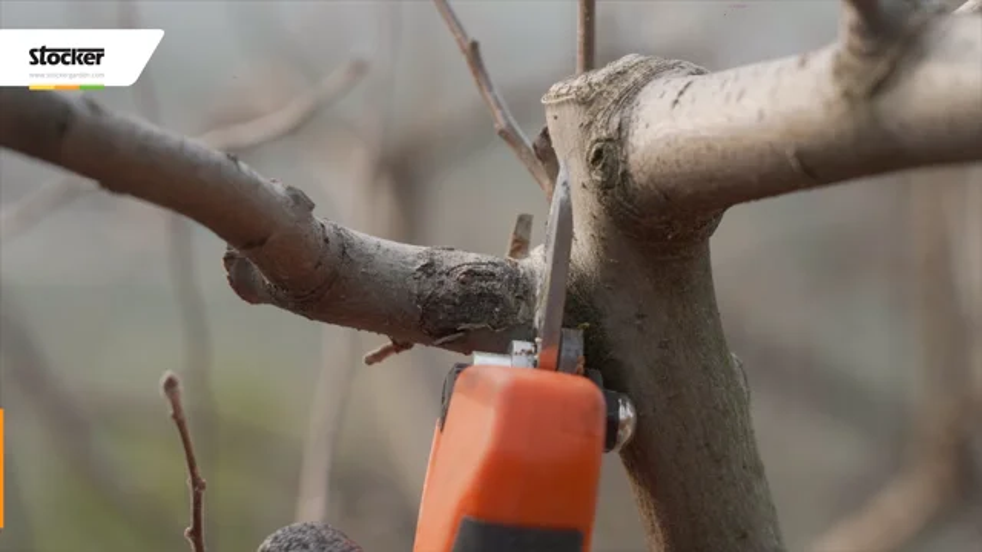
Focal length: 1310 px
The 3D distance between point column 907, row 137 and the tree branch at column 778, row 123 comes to 34 millimetres.
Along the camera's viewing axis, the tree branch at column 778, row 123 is 320 millimetres out.
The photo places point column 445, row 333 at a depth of 398 millimetres.
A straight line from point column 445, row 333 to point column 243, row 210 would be 91 millimetres long.
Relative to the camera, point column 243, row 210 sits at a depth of 329 millimetres.
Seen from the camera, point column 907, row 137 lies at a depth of 297 millimetres.
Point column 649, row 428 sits 400 millimetres from the camera.
